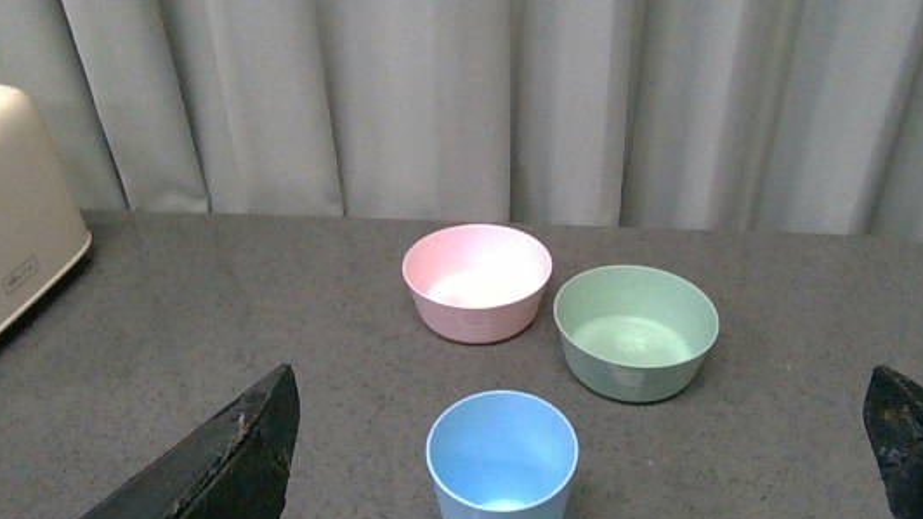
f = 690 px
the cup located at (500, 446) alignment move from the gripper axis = 1.5 centimetres to the left, 23.5 centimetres down
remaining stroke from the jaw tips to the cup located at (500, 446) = 20.3 centimetres
